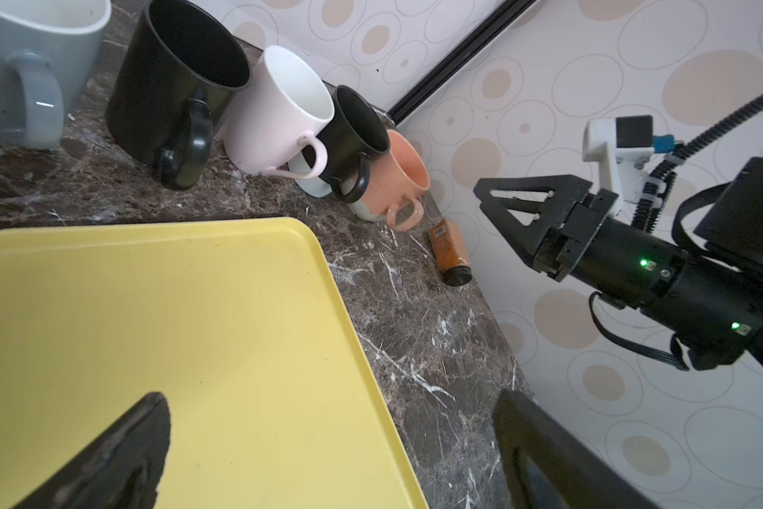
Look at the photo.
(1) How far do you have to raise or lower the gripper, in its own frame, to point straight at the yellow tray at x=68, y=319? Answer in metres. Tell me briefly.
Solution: It's 0.041 m down in the gripper's frame.
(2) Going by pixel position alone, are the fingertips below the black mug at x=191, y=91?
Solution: Yes.
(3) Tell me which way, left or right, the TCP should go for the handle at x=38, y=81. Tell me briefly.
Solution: Pretty sure it's left.
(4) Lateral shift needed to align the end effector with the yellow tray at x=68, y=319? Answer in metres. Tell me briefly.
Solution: That's 0.149 m left.
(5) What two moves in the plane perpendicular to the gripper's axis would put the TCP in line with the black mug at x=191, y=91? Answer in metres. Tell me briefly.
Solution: Shift 0.094 m left and 0.064 m up.
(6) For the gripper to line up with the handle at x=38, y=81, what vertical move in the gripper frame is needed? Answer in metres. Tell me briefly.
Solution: The handle at x=38, y=81 is 0.076 m up.
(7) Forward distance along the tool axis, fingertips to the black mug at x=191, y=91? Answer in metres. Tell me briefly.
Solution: 0.180 m ahead.
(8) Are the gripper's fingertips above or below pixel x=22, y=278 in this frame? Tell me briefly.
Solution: The gripper's fingertips appear below pixel x=22, y=278 in the frame.
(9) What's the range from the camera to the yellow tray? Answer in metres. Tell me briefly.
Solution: Approximately 0.187 m.
